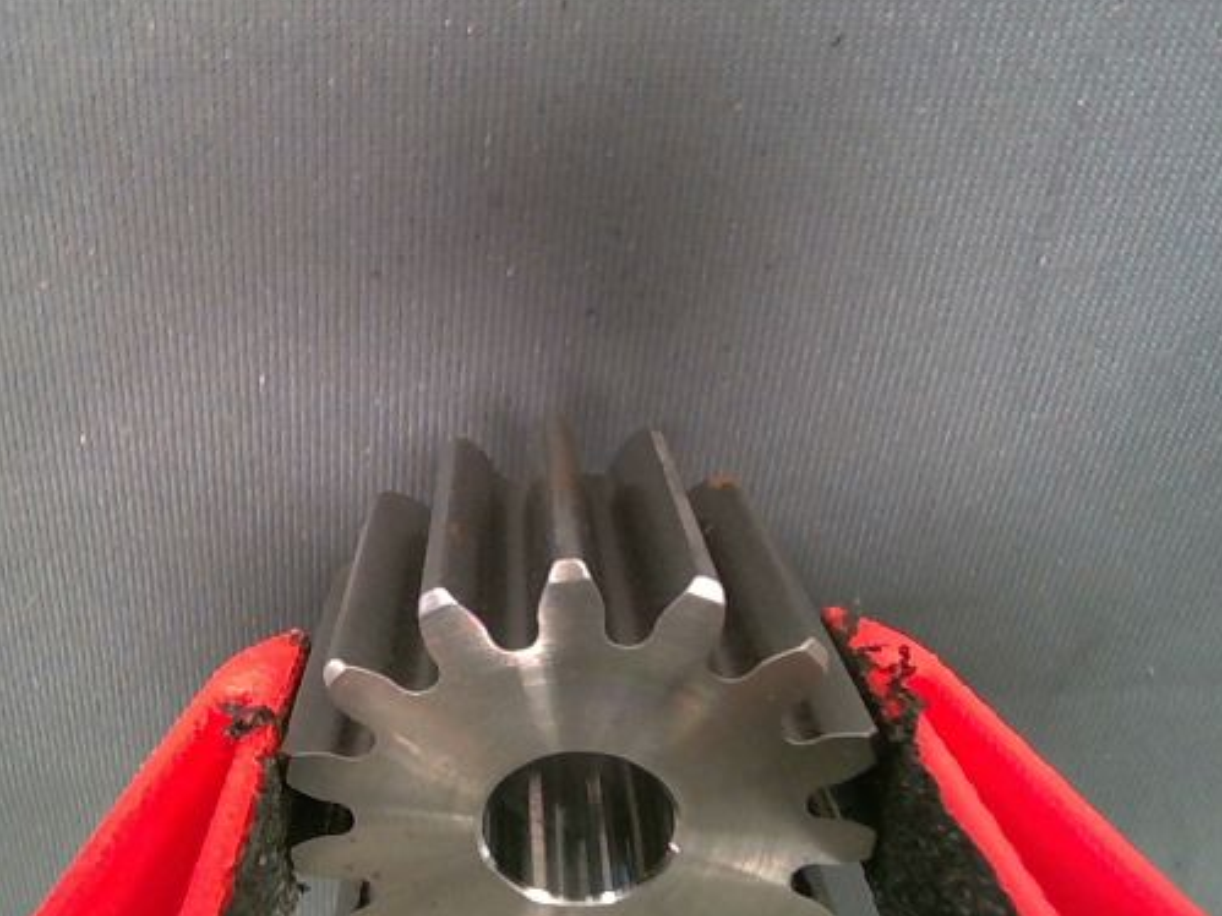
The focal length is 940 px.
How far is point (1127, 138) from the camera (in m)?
0.103
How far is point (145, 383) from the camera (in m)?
0.118
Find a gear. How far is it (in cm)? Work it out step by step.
Position in the image: (596, 731)
Opposite edges: (295, 712), (865, 712)
Size in the image = 865 - 295 = 570 px
Physical size ≈ 4.6 cm
Depth = focal length · physical size / size in the image = 940 · 4.6 / 570 = 7.6 cm
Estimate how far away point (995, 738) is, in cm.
7.0
